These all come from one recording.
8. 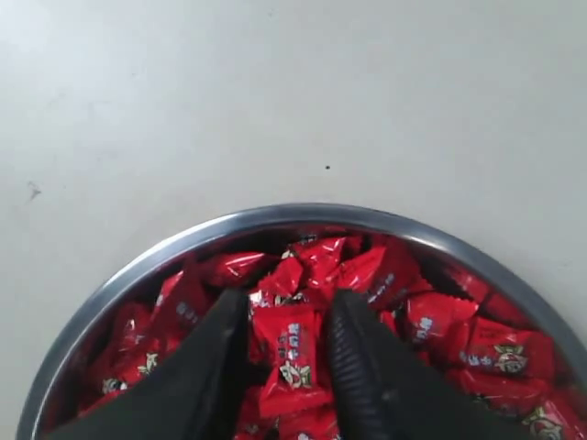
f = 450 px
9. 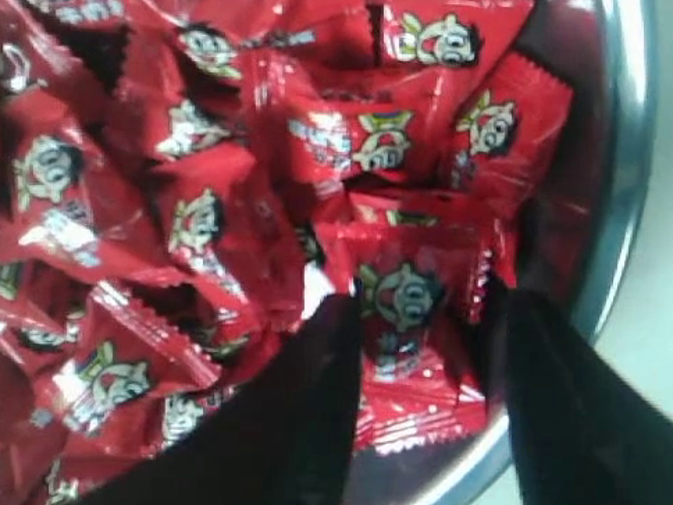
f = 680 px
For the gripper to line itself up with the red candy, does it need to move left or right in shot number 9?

Right.

